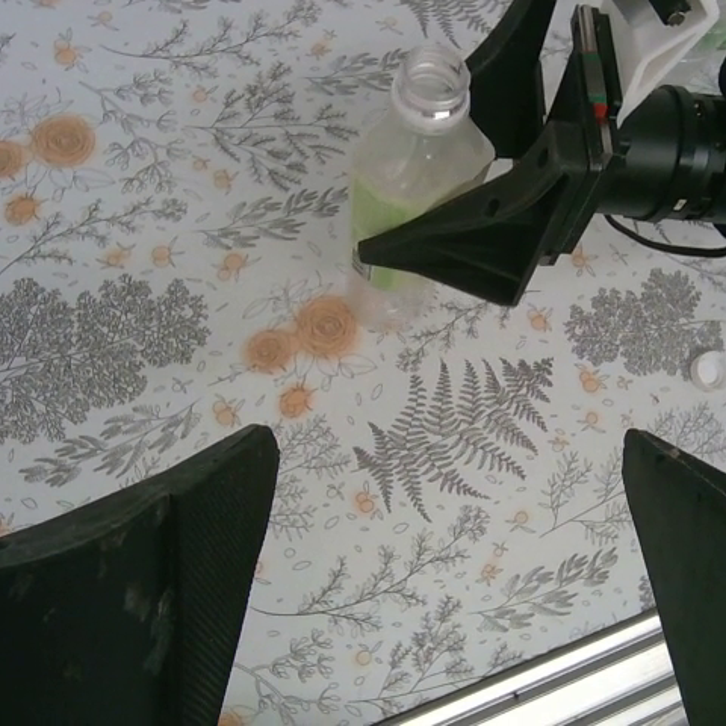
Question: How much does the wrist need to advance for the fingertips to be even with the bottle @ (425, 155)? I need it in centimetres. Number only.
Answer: 13.4

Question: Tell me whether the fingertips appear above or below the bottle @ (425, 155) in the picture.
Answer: below

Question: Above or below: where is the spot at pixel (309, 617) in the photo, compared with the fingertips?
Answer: below

